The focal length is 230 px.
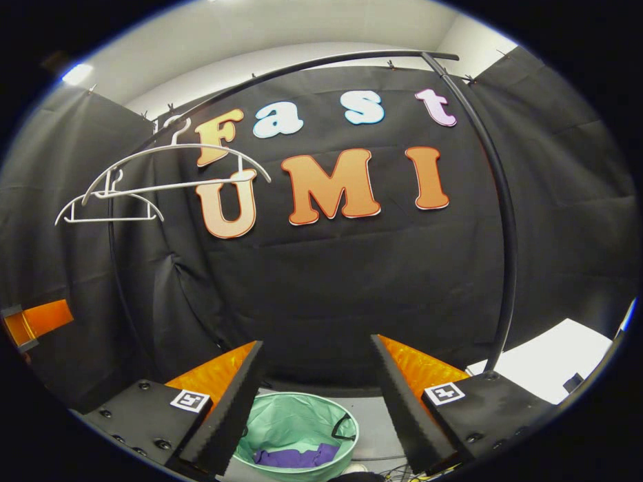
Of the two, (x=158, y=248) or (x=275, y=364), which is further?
(x=275, y=364)

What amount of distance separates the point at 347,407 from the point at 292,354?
549mm

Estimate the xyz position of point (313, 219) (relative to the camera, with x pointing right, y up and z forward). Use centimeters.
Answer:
(-3.3, 9.8, 89.8)

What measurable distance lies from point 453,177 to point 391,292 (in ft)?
2.085

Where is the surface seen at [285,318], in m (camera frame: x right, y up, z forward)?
(-0.166, -0.414, 0.971)

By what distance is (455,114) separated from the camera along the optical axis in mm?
765

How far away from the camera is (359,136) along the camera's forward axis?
0.853 metres

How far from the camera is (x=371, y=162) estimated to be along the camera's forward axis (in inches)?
33.42

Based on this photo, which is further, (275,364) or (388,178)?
(275,364)

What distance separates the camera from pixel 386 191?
33.47 inches

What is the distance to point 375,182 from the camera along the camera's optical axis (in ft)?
2.798

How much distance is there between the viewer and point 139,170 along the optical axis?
859 mm

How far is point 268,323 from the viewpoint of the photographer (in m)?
0.987

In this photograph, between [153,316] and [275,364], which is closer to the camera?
[153,316]

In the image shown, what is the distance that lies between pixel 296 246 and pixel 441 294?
69.6cm

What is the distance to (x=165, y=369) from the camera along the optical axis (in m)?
0.662

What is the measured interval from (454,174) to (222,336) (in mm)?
1482

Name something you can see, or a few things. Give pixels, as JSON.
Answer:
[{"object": "green laundry hamper", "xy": [296, 436]}]
